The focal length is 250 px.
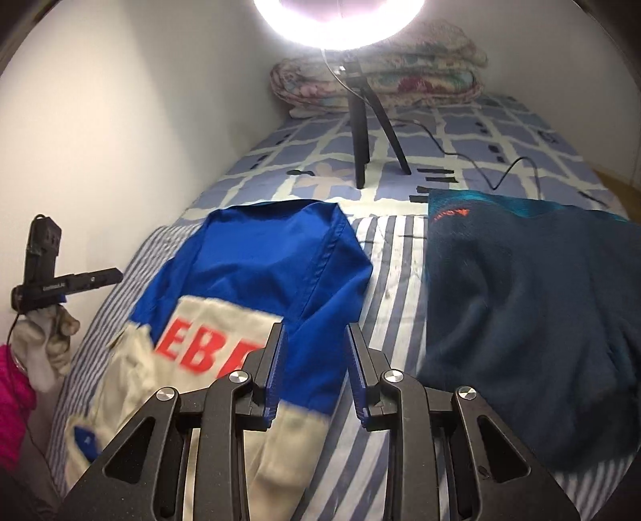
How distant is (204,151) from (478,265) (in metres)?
0.679

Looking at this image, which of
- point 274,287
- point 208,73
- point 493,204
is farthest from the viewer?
point 208,73

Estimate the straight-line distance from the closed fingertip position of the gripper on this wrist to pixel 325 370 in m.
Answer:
0.054

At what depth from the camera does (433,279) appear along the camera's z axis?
0.537 feet

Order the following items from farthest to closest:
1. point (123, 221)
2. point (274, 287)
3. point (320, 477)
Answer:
point (123, 221)
point (274, 287)
point (320, 477)

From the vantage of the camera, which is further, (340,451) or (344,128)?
(344,128)

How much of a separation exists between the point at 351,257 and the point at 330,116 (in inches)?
27.83

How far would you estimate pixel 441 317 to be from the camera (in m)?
0.144

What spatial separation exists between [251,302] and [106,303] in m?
0.368

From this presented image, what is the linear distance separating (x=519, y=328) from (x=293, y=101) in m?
0.913

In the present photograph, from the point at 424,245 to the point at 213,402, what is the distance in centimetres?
24.7

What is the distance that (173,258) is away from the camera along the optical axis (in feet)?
1.069

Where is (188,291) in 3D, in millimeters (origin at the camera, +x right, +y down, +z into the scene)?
(-160, 31, 285)

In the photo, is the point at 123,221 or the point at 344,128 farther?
the point at 344,128

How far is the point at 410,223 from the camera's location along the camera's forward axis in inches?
10.86

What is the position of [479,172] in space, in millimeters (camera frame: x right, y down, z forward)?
(283, -161, 335)

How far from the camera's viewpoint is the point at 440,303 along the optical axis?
15.0 centimetres

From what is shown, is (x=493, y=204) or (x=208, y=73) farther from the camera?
(x=208, y=73)

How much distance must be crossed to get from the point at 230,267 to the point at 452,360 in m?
0.246

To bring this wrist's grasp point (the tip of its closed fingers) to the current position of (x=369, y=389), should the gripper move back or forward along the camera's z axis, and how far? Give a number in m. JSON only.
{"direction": "back", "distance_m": 0.057}

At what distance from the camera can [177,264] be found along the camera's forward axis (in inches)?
12.37

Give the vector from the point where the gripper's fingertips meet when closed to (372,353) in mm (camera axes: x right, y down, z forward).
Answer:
(22, -2, -37)

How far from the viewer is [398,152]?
358 mm

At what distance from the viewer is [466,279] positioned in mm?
149

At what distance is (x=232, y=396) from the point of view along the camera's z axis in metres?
0.066

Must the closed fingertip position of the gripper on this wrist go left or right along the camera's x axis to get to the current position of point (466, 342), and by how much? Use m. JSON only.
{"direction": "right", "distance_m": 0.091}

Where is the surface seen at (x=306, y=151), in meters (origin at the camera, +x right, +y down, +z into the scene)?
(-0.020, -0.275, 0.545)
